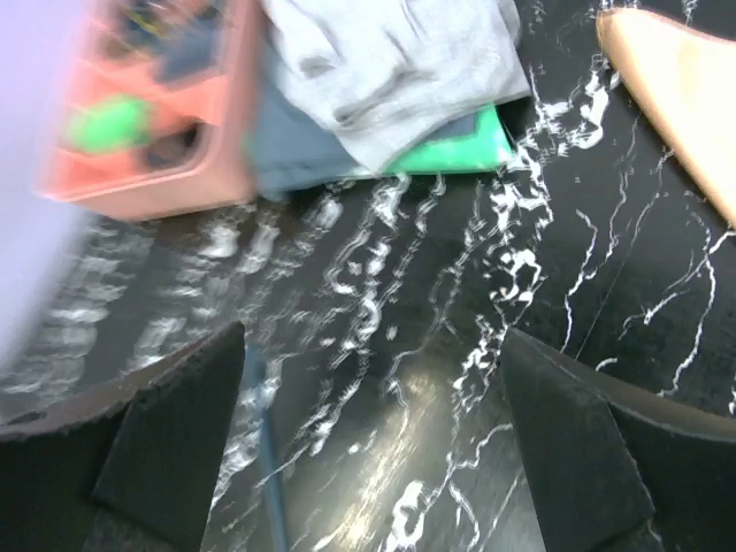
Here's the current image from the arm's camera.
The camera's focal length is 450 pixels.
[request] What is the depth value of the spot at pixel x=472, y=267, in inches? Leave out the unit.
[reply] 14.0
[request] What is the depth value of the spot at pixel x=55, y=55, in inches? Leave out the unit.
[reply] 21.5
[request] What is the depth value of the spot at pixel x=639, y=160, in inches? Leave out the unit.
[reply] 12.8
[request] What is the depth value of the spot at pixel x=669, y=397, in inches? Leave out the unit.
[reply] 10.9
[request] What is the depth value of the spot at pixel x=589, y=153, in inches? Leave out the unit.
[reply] 13.5
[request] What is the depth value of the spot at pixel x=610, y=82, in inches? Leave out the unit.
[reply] 13.8
